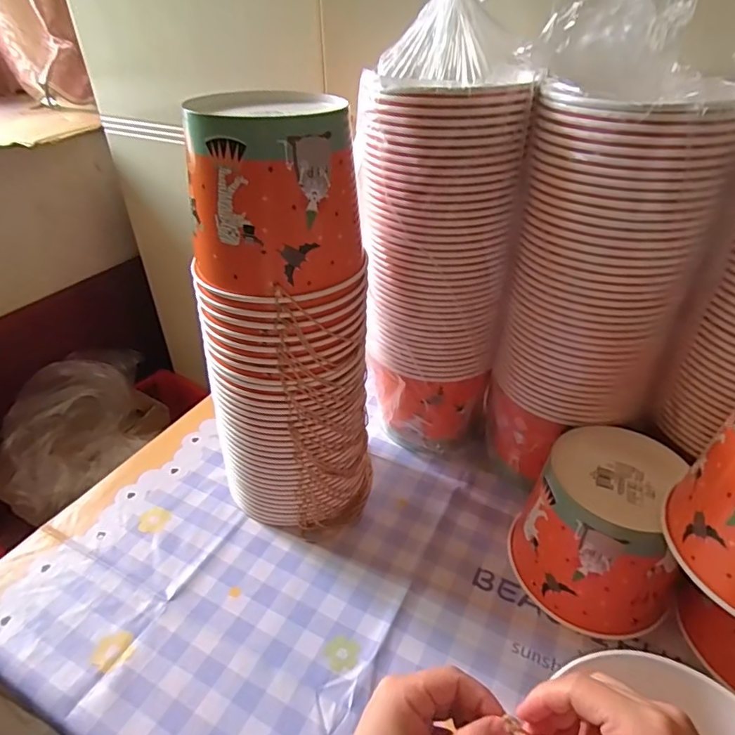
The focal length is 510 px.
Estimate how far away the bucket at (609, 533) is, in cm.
49.4
